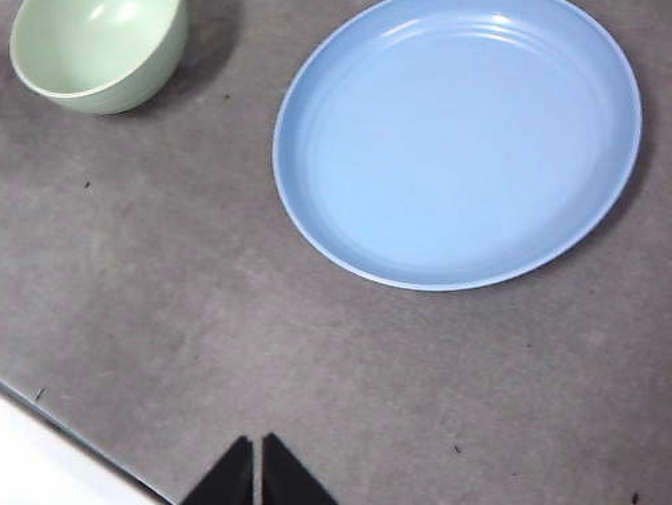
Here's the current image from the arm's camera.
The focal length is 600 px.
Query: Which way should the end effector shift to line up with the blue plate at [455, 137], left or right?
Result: right
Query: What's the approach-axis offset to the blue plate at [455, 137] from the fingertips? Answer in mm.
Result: about 274 millimetres
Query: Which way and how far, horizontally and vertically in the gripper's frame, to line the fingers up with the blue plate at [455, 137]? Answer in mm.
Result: right: 121 millimetres, then up: 37 millimetres
